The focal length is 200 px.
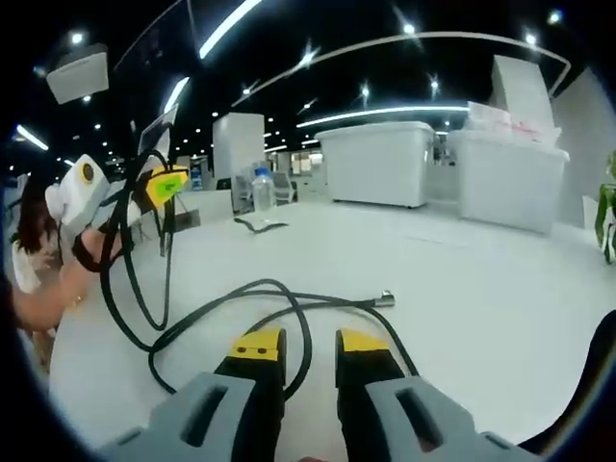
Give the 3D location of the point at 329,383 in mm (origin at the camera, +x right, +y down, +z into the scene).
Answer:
(8, 96, 102)

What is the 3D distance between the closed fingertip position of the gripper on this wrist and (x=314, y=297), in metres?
0.07

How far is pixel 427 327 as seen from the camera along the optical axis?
140 mm

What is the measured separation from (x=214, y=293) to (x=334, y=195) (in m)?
0.65

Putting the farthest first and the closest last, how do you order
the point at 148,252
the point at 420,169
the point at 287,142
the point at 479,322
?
the point at 287,142
the point at 420,169
the point at 148,252
the point at 479,322

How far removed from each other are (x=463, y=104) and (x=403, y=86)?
1.36m

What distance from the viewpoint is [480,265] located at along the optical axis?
224 mm

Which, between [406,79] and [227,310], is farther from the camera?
[406,79]

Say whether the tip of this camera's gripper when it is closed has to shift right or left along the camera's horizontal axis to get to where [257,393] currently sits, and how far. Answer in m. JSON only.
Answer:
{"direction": "left", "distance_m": 0.031}

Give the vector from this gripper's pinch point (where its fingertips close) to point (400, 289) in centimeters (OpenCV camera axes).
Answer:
(8.0, 0.7, 7.4)

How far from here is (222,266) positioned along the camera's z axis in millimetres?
277

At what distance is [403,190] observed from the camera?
0.60m

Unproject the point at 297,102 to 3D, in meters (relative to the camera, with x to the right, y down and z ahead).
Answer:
(-0.454, -3.107, 4.179)

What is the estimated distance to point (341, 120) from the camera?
4526 millimetres

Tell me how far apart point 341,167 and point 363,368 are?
711mm

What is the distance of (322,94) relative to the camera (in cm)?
383.9

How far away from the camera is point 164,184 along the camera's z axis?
0.523ft

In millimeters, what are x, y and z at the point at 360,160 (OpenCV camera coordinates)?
(148, -243, 653)

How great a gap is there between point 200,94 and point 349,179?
4.27 meters

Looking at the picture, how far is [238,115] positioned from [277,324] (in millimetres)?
5180

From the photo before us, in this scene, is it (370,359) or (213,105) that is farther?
(213,105)

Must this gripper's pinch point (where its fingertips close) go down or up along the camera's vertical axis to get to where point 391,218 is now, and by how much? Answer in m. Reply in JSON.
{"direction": "up", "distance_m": 0.088}

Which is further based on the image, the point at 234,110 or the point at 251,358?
the point at 234,110

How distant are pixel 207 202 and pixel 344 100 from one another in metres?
4.01

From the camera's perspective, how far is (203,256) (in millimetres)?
313

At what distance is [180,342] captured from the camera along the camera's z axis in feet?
0.41

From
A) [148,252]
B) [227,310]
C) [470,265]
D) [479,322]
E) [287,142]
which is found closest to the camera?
[479,322]
